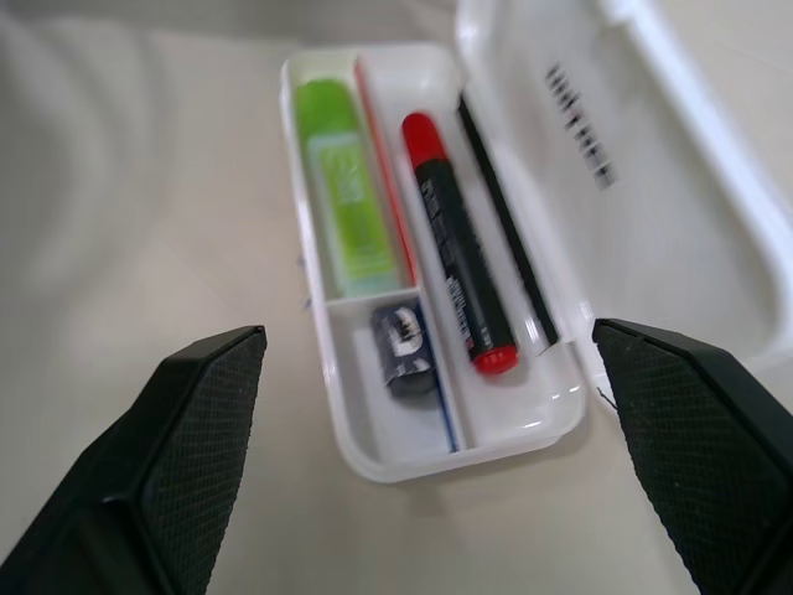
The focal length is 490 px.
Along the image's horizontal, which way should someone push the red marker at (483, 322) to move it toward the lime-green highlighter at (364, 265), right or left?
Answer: Left.
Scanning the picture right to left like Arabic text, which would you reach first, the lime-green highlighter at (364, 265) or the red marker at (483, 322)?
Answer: The red marker.
